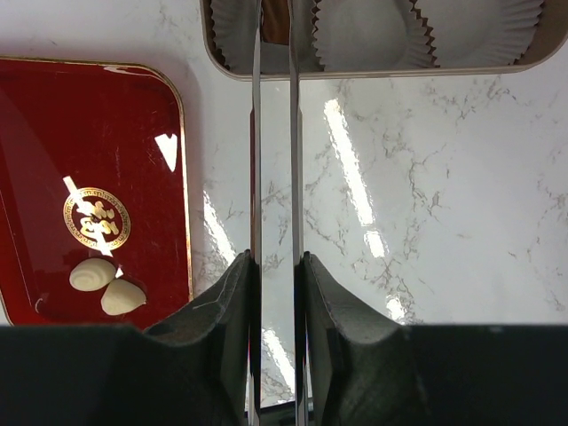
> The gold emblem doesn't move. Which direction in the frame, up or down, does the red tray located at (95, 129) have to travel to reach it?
Down
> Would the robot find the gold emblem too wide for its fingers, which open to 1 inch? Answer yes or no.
Yes
